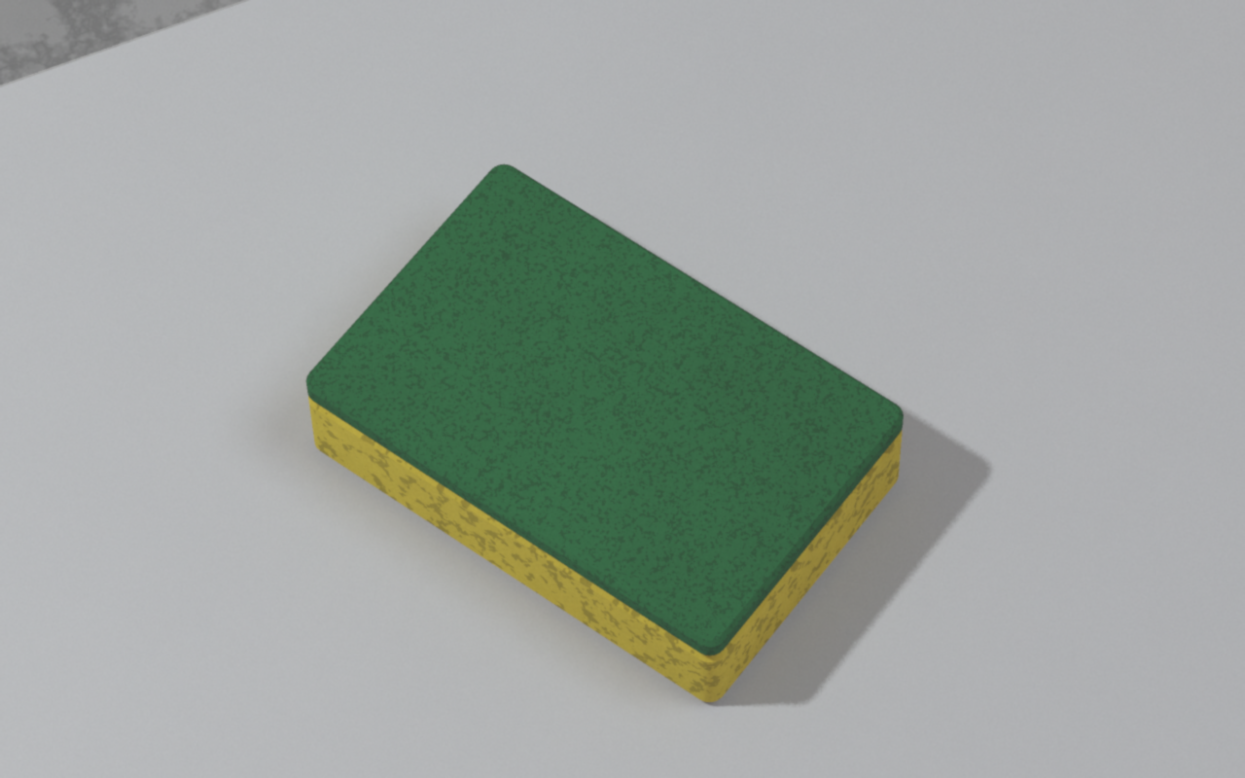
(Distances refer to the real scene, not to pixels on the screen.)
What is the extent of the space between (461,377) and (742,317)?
63 mm

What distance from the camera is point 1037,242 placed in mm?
1047

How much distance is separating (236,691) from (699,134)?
0.175 meters

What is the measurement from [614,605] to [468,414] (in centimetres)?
5.3

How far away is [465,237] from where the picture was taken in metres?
1.015

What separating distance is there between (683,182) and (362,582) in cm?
12.6

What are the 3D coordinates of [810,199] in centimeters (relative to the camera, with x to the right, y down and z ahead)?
(4.3, -4.3, 105.4)

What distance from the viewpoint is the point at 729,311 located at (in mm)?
1005

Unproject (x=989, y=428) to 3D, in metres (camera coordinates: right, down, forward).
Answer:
(0.082, 0.009, 1.023)

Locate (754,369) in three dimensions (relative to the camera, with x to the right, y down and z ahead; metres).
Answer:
(0.029, -0.004, 0.998)

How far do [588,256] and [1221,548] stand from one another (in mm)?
153

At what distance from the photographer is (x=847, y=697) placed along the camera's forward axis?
0.989 metres

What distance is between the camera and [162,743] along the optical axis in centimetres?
98.6

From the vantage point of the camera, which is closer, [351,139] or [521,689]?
[521,689]

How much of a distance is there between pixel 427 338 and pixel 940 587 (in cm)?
12.4

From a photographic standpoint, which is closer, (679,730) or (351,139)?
(679,730)

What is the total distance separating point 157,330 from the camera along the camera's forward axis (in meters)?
1.038

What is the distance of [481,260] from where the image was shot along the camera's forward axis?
1.013 m

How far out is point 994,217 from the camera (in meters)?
1.051

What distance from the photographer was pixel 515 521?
980mm
